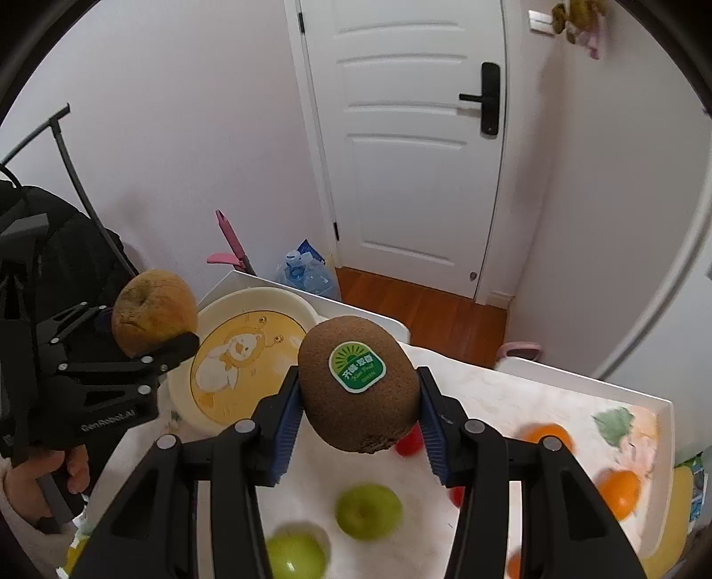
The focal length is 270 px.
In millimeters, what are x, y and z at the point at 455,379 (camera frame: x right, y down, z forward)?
(103, 80, 267)

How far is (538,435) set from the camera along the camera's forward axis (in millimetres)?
176

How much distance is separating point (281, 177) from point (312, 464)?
1.061m

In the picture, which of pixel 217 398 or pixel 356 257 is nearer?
pixel 217 398

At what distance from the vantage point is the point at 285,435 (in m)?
0.079

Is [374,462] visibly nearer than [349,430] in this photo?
No

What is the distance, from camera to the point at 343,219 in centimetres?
133.2

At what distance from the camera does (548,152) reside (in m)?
0.661

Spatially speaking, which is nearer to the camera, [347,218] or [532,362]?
[532,362]

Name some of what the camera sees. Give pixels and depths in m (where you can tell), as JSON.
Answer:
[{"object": "water jug", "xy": [309, 274]}, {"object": "brown kiwi", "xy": [358, 383], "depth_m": 0.092}, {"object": "plate", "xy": [249, 356], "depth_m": 0.307}]

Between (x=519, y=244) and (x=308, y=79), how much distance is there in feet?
3.678

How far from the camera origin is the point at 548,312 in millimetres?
603

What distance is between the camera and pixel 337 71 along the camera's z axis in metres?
0.776

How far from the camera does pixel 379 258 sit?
1.416m

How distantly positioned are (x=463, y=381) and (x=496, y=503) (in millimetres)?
238

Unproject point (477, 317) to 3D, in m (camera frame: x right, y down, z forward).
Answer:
(0.592, 0.068, 1.250)

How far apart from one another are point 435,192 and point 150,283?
1.071m

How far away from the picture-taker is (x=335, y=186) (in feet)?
3.949
